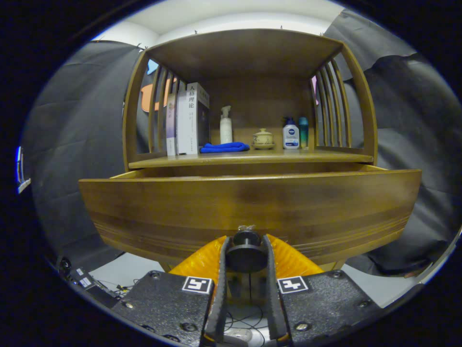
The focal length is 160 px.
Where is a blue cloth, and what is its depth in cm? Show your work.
Position in the image: (235, 146)
Opposite edges: (201, 148), (248, 146)
Size in pixels = √((248 − 201)² + (148 − 146)²) = 47 px
Actual size ≈ 14.6 cm
Distance from the camera = focal length × actual size ÷ size in pixels = 160 × 14.6 ÷ 47 = 49.7 cm
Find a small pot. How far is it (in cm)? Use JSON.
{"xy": [263, 138], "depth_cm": 51.0}
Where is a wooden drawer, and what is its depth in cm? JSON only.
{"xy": [333, 206], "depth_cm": 13.5}
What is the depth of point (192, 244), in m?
0.146
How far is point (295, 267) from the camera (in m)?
0.080
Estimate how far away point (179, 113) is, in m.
0.415
